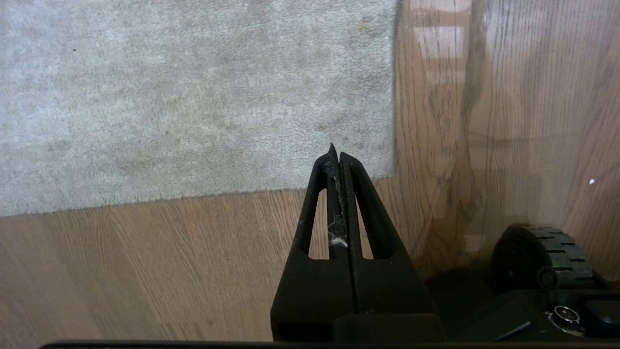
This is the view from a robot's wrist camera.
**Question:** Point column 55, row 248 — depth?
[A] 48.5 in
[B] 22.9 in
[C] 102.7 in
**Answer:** B

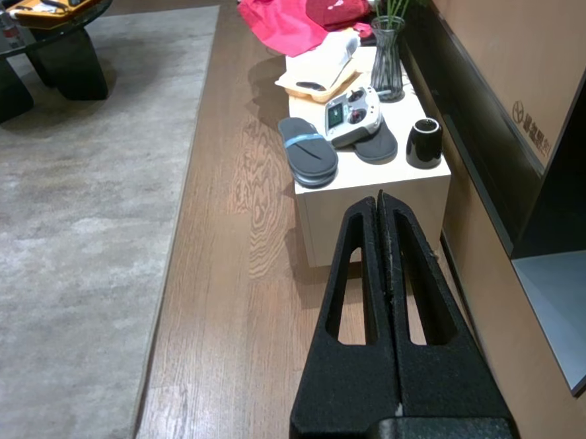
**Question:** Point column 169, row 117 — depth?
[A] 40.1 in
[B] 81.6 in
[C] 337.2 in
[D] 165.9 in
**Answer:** B

